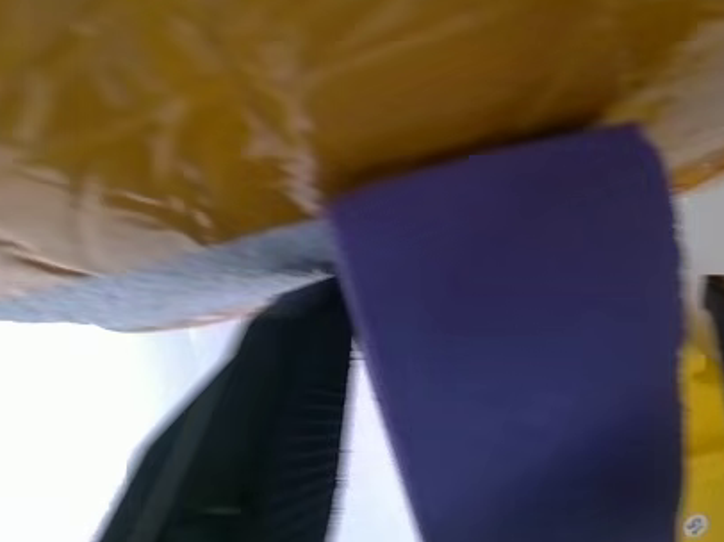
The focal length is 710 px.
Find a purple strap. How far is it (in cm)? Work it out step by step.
Location: (512, 382)
Edges: (388, 434), (679, 345)
Apparent size = √((679 − 388)² + (434 − 345)²) = 304 px
Real size ≈ 3.3 cm
Depth = focal length × real size / apparent size = 710 × 3.3 / 304 = 7.7 cm
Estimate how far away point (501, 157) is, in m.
0.071
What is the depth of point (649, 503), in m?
0.085
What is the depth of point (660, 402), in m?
0.080
